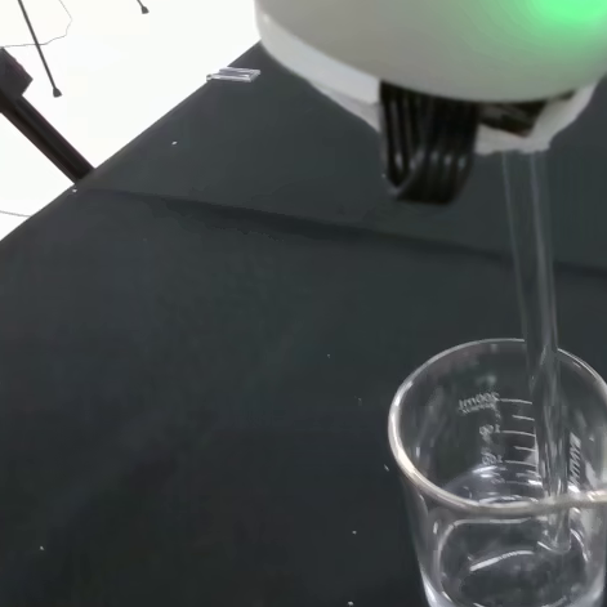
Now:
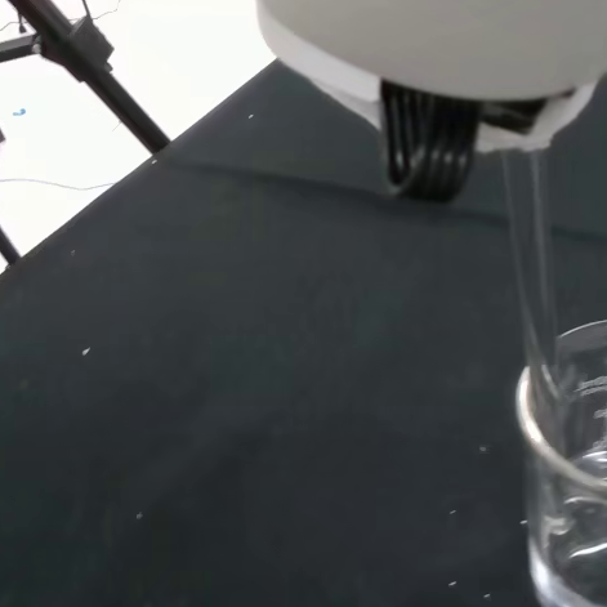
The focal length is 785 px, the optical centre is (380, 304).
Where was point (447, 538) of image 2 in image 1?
[349, 559]
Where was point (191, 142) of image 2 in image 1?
[113, 169]
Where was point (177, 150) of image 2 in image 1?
[98, 178]
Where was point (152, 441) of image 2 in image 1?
[60, 474]
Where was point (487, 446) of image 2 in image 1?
[392, 465]
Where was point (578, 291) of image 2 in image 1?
[485, 309]
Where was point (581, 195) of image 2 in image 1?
[493, 214]
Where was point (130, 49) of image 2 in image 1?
[78, 73]
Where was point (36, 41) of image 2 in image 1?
out of view
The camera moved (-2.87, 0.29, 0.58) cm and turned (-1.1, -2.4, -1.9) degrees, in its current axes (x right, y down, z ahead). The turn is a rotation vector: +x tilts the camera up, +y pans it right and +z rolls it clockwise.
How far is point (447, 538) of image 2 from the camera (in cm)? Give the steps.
In image 1: (349, 559)
Lens distortion: small
With the camera's turn undone = (349, 559) rotated by (1.1, 2.4, 1.9) degrees = (374, 542)
Shift in x = 374 - 447 = -73 px
Pixels from centre = 374 - 380 = -6 px
Depth = (focal length · move right - pixels from centre · move ahead) / shift = (785 · (-2.87) - (-6) · 0.58) / (-73) = (-2252.95 - (-3.48)) / (-73) = -2249.47 / (-73) = 30.8 cm
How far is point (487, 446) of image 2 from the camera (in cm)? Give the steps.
In image 1: (392, 465)
Lens distortion: small
With the camera's turn undone = (392, 465) rotated by (1.1, 2.4, 1.9) degrees = (420, 450)
Shift in x = 420 - 487 = -67 px
Pixels from centre = 420 - 380 = 40 px
Depth = (focal length · move right - pixels from centre · move ahead) / shift = (785 · (-2.87) - 40 · 0.58) / (-67) = (-2252.95 - 23.2) / (-67) = -2276.15 / (-67) = 34.0 cm
